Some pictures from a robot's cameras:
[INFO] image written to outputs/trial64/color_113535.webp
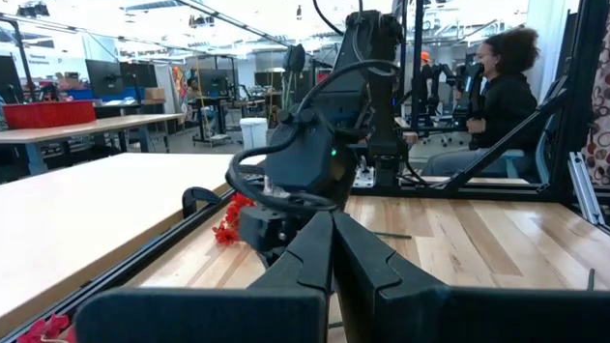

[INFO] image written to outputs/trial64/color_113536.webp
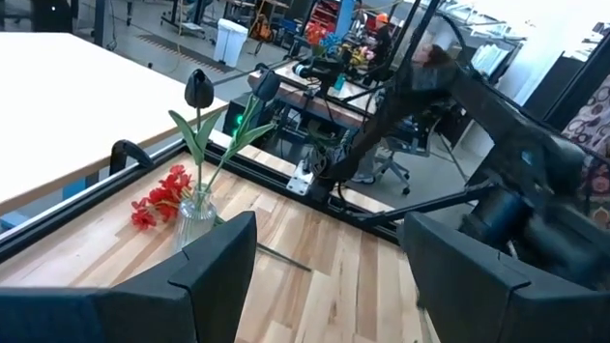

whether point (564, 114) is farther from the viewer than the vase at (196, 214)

yes

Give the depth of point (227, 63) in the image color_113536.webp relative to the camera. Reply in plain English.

Point (227, 63) in the image color_113536.webp lies at roughly 4761mm from the camera.

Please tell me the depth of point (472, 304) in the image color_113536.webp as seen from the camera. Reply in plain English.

From the lens, point (472, 304) in the image color_113536.webp is about 70mm away.

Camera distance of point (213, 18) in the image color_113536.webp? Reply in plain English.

The estimated depth of point (213, 18) in the image color_113536.webp from the camera is 5238mm.

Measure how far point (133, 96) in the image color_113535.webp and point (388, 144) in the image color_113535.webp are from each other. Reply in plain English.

distance from point (133, 96) in the image color_113535.webp to point (388, 144) in the image color_113535.webp is roughly 4385mm

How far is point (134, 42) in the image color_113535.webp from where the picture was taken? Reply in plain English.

The distance from the camera to point (134, 42) in the image color_113535.webp is 4991mm.

